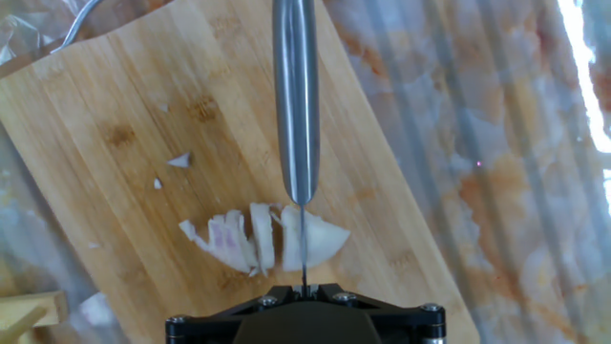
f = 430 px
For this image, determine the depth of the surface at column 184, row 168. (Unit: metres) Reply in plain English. The surface at column 184, row 168 is at a depth of 0.31 metres.
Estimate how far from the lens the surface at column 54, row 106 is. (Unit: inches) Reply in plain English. The camera is separated from the surface at column 54, row 106 by 12 inches.
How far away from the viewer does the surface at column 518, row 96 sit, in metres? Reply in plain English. The camera sees the surface at column 518, row 96 at a depth of 0.33 metres.
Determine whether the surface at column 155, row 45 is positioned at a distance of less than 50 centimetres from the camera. Yes
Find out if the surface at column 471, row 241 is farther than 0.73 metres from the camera No
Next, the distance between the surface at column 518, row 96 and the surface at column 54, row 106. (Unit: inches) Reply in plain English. The distance separating the surface at column 518, row 96 and the surface at column 54, row 106 is roughly 13 inches.
